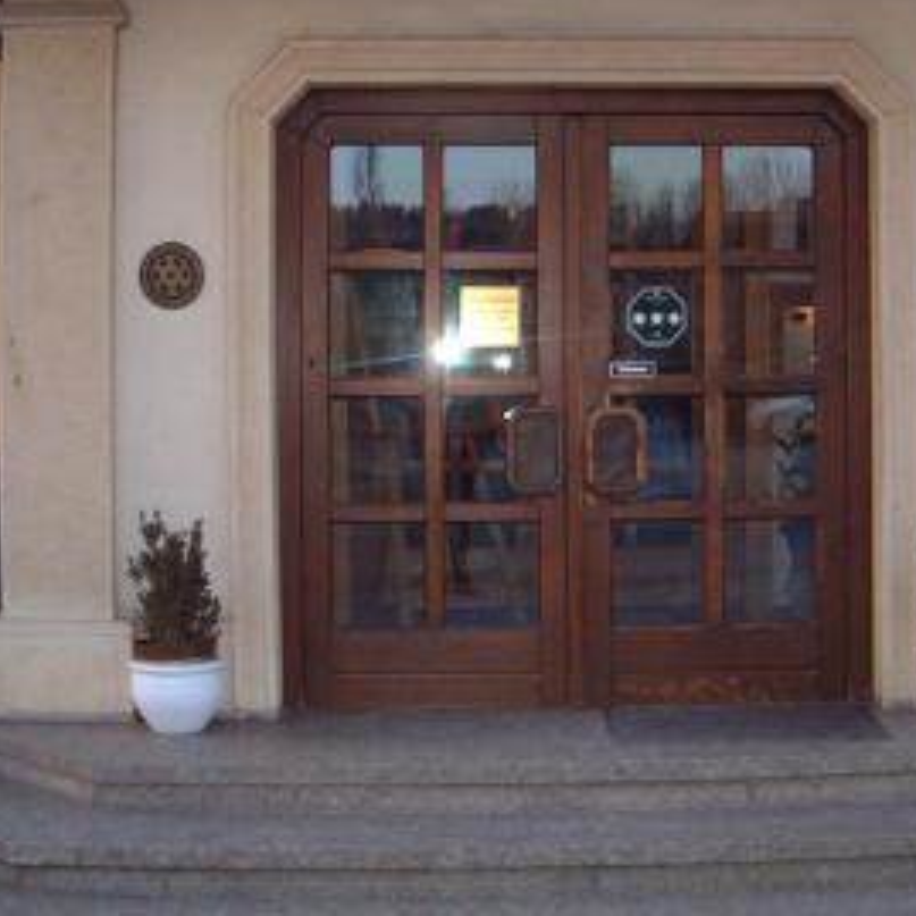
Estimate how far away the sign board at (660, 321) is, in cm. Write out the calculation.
Opposite edges: (623, 318), (690, 317)
Actual size ≈ 25.8 cm
Size in the image = √((690 − 623)² + (318 − 317)²) = 67 px
Focal length ≈ 1750 px
Depth = focal length × actual size / size in the image = 1750 × 25.8 / 67 = 673.9 cm
